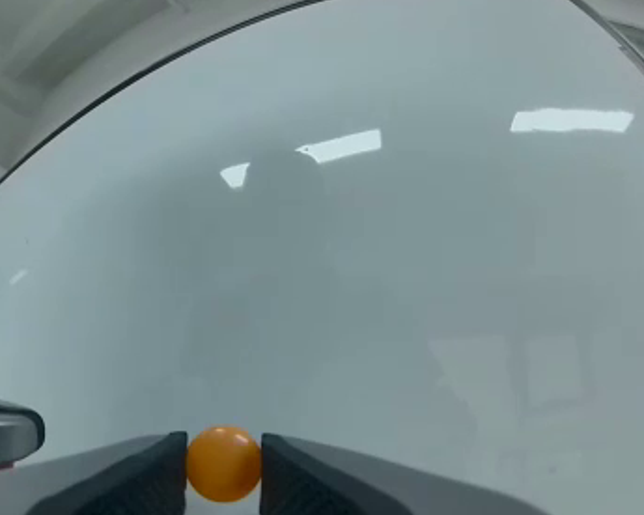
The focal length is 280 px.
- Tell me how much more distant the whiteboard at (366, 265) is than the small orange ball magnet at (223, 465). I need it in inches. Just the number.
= 3.1
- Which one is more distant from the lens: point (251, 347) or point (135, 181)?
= point (135, 181)
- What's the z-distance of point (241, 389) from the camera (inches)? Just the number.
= 5.8
